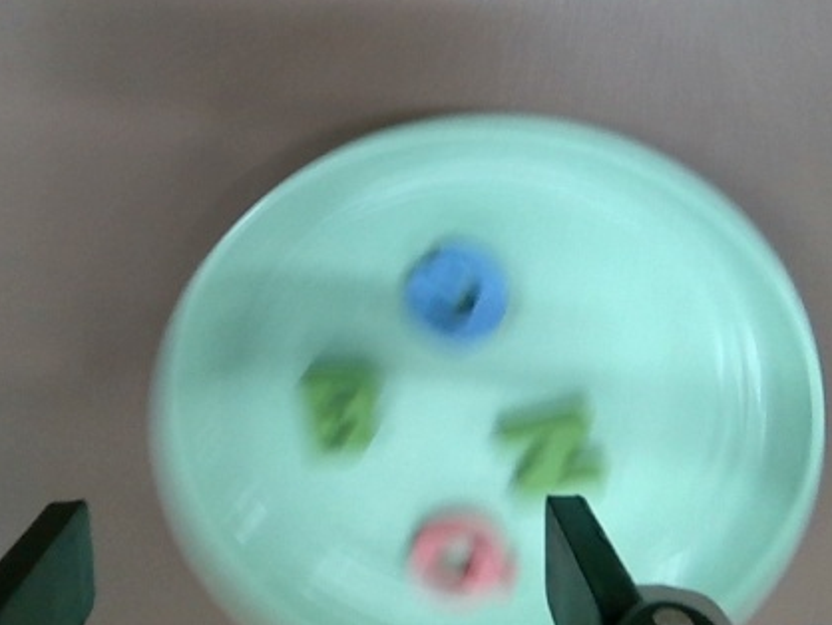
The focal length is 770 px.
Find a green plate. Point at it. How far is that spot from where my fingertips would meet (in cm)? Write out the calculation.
Where the fingertips would meet: pixel (318, 510), depth: about 16.4 cm
Green plate: pixel (653, 325), depth: about 24.3 cm
Forward = object depth - fingertip depth = 24.3 - 16.4 = 7.9 cm
Right of the fingertips: about 10.1 cm
Down from the fingertips: about -3.0 cm
Total distance = sqrt(forward^2 + right^2 + down^2) = sqrt(7.9^2 + 10.1^2 + (-3.0)^2) = 13.2 cm
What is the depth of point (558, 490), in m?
0.257
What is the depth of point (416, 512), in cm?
26.9
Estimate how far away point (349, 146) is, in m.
0.242
